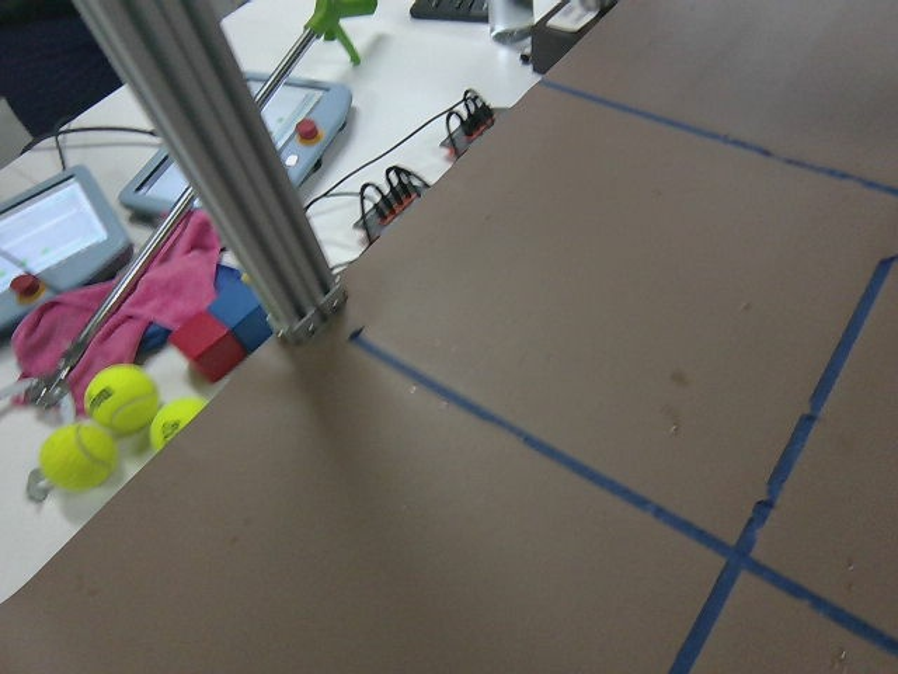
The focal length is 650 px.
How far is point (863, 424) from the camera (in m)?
0.466
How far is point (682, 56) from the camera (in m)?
0.750
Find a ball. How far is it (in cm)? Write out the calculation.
Location: (119, 396)
Opposite edges: (97, 373), (147, 423)
Apparent size = √((147 − 97)² + (423 − 373)²) = 71 px
True size ≈ 6.8 cm
Depth = focal length × true size ÷ apparent size = 650 × 6.8 ÷ 71 = 62.3 cm
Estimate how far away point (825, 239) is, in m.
0.567
